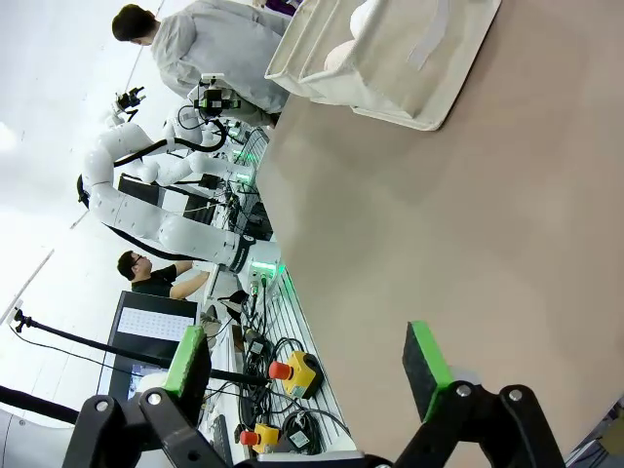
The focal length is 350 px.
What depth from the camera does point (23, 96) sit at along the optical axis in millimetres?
3373

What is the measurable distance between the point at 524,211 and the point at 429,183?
131 millimetres

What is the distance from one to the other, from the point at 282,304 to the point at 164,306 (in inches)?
26.06

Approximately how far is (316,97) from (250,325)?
2.626 feet

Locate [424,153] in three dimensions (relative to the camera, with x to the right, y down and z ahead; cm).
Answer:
(12.8, -10.0, 38.2)

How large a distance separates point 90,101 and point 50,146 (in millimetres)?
881

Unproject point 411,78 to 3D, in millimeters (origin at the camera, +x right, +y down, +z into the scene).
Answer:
(106, -173, 340)

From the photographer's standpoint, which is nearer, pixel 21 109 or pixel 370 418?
pixel 370 418

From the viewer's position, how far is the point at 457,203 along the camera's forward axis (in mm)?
313

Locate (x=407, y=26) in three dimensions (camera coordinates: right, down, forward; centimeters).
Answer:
(9.6, -21.8, 30.4)

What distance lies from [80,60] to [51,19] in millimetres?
845

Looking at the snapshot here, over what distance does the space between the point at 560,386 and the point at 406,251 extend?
0.714 ft

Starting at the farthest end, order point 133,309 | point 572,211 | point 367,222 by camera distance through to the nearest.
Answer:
1. point 133,309
2. point 367,222
3. point 572,211

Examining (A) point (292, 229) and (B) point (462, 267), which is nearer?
(B) point (462, 267)

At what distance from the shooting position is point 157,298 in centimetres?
142.0

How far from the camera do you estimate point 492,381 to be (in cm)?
22.1

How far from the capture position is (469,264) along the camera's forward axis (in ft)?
0.919

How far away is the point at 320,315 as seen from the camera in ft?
1.616

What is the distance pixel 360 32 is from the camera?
30.0 centimetres

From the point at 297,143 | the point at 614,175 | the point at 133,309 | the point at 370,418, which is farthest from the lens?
the point at 133,309

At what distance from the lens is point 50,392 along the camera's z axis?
1.986 m

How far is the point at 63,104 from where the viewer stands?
367.4 cm
